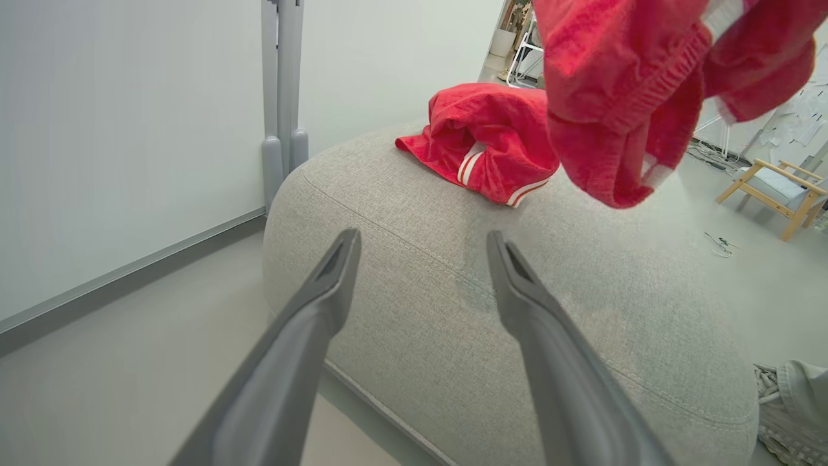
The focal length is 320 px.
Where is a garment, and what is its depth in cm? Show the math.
Position in the image: (481, 144)
Opposite edges: (434, 95), (552, 173)
Span in pixels = √((552 − 434)² + (173 − 95)²) = 141 px
Physical span ≈ 16.2 cm
Distance from the camera = focal length × physical span ÷ span in pixels = 320 × 16.2 ÷ 141 = 36.8 cm
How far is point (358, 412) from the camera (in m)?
0.466
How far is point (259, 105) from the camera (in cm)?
55.2
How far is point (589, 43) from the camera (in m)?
0.153
